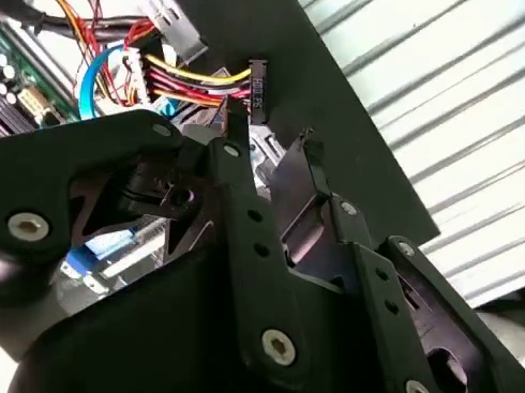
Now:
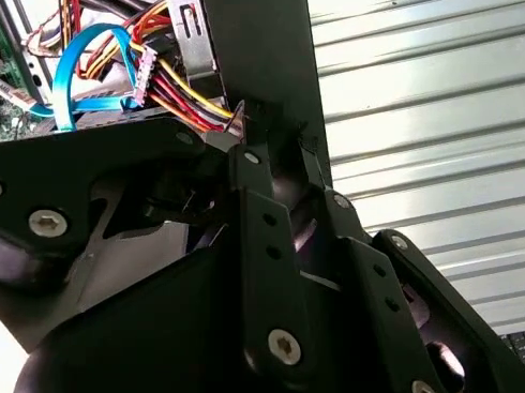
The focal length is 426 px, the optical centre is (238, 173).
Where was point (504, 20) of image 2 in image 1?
out of view
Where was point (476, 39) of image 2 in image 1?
out of view
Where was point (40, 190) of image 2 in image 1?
on the gripper
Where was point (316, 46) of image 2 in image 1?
out of view
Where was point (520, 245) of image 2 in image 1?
out of view
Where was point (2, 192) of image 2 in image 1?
on the gripper
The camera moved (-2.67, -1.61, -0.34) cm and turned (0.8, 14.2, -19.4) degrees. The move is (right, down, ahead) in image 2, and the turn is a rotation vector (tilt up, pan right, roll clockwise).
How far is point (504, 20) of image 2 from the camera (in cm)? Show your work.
In image 1: out of view, so can't triangulate
Depth ≈ 32.1 cm
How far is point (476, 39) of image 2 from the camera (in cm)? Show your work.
In image 1: out of view, so can't triangulate
Depth ≈ 32.7 cm
